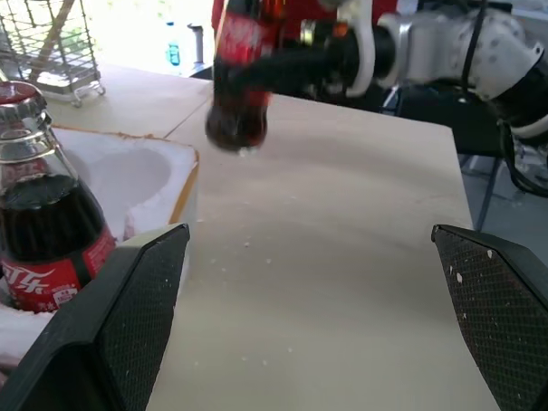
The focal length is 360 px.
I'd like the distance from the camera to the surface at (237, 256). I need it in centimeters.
I'd say 32.9 cm.
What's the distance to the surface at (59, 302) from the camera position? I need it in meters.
The surface at (59, 302) sits about 0.173 m away.
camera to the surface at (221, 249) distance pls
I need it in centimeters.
Estimated at 33.5 cm.
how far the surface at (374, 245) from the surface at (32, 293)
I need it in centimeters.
Estimated: 28.7 cm.
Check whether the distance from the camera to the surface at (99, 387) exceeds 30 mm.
yes
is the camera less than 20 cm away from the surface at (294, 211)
no
